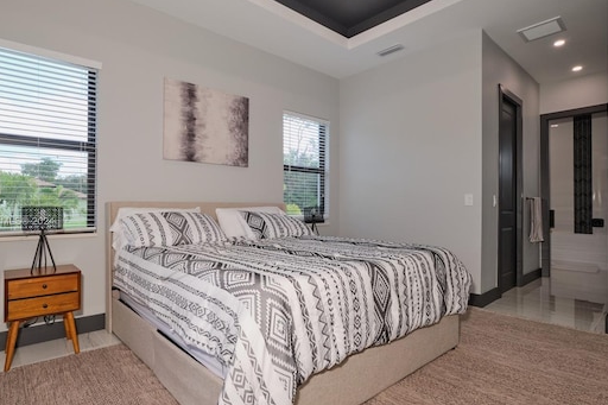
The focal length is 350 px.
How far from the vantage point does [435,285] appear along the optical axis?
2.20m

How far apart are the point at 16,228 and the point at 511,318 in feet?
13.6

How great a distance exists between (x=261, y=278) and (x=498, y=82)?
384cm

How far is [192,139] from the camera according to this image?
3.37 meters

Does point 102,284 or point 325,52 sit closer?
point 102,284

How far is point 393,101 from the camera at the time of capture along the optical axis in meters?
4.39

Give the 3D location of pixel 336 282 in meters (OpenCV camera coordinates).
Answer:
(0.15, 0.37, 1.60)

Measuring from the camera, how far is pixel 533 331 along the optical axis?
9.49 ft

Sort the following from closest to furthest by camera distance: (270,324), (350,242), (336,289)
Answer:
(270,324), (336,289), (350,242)

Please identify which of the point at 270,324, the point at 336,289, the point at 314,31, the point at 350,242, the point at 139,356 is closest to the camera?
the point at 270,324

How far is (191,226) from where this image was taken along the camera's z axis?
8.95 feet

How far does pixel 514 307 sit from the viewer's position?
3.66m

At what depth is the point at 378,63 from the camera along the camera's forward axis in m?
4.45

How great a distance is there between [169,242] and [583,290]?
4.79 m

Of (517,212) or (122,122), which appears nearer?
(122,122)

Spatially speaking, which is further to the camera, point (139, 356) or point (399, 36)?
point (399, 36)

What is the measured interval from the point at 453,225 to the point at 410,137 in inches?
44.5

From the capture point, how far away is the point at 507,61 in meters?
4.32

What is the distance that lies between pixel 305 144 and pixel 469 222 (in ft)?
7.00

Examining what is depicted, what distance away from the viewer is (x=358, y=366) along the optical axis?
1.68 m

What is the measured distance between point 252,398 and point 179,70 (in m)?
3.04

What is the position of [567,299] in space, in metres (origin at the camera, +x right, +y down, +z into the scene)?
(2.84, 1.07, 3.92)

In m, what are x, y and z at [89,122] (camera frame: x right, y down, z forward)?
(-1.76, -0.65, 2.79)
